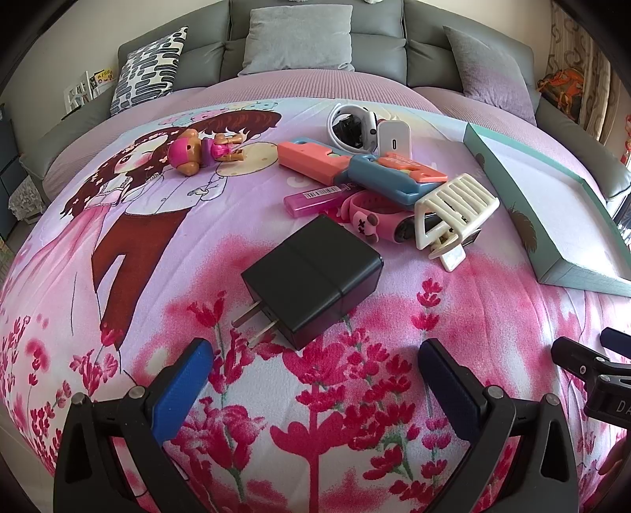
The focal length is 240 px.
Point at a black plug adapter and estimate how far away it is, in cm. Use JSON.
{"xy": [320, 271], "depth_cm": 10.1}
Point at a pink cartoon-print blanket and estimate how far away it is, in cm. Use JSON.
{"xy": [132, 264], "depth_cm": 13.3}
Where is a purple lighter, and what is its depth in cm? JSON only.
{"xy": [312, 202], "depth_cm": 15.3}
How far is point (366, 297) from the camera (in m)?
0.121
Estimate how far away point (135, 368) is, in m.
0.092
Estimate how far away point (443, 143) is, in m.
0.245
